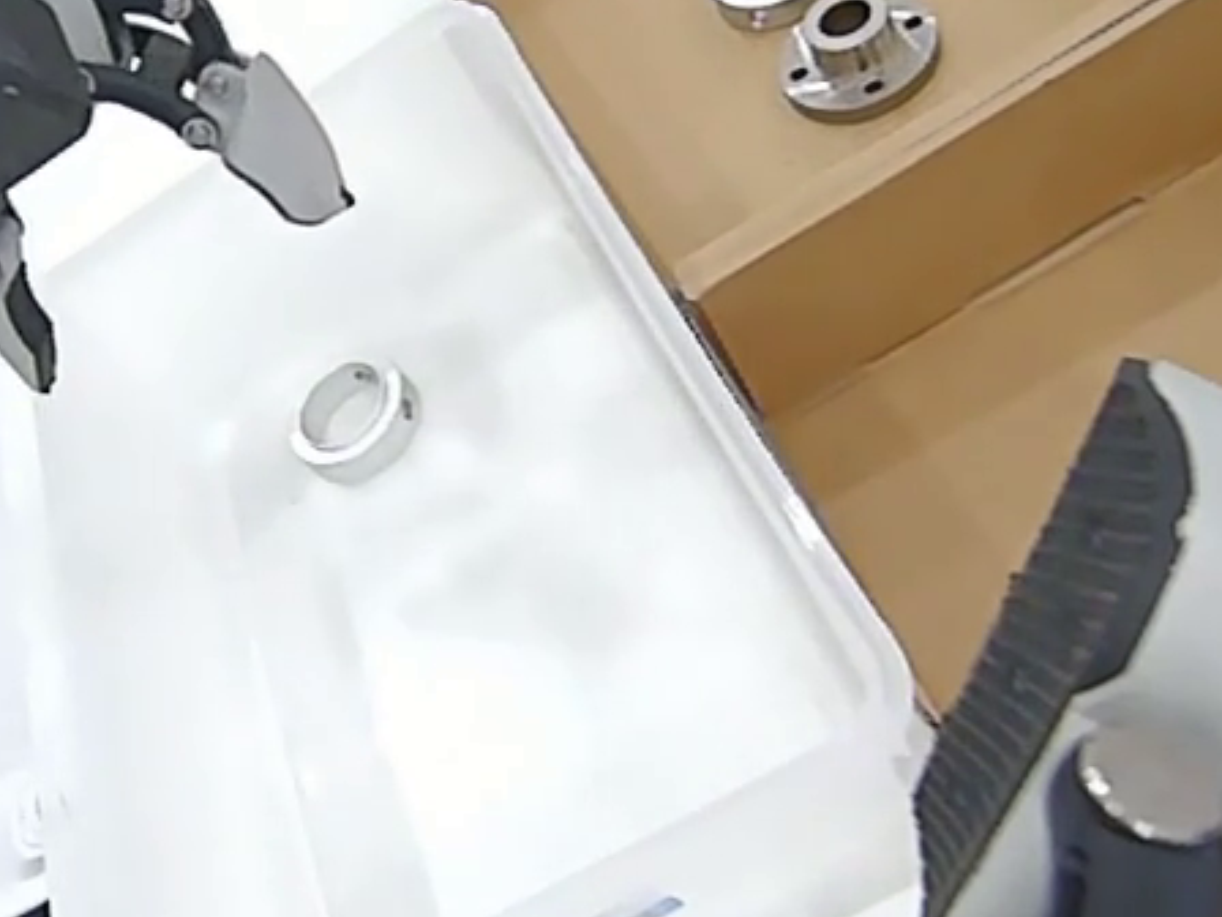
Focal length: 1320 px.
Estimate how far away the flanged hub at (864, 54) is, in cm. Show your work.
Physical size ≈ 5.4 cm
Endpoints: (784, 54), (939, 54)
Size in the image = 939 − 784 = 155 px
Depth = focal length × physical size / size in the image = 1320 × 5.4 / 155 = 46.0 cm
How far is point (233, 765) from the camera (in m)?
0.443
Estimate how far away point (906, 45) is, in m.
0.452
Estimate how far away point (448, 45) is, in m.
0.447
